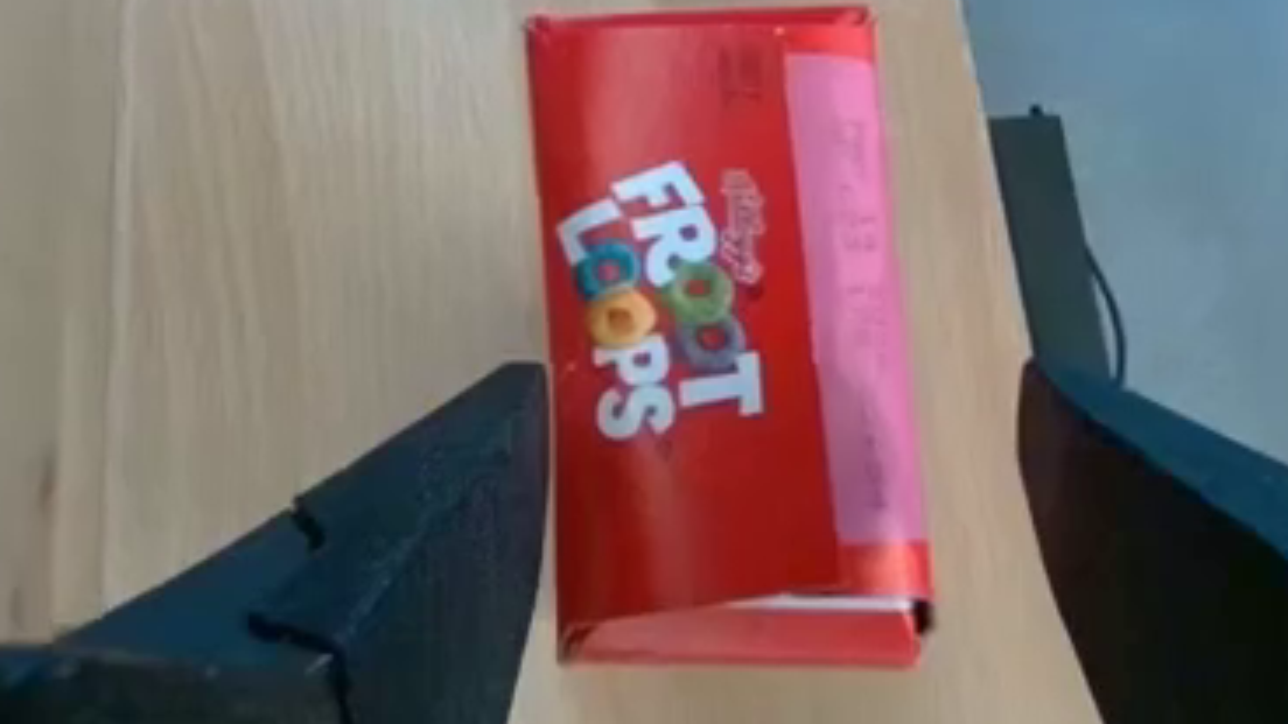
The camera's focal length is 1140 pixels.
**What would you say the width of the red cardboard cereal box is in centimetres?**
3.8 cm.

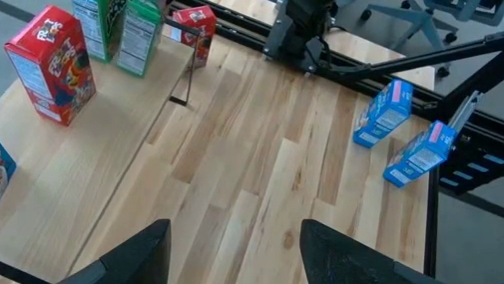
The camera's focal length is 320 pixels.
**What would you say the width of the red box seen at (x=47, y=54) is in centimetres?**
8.0 cm.

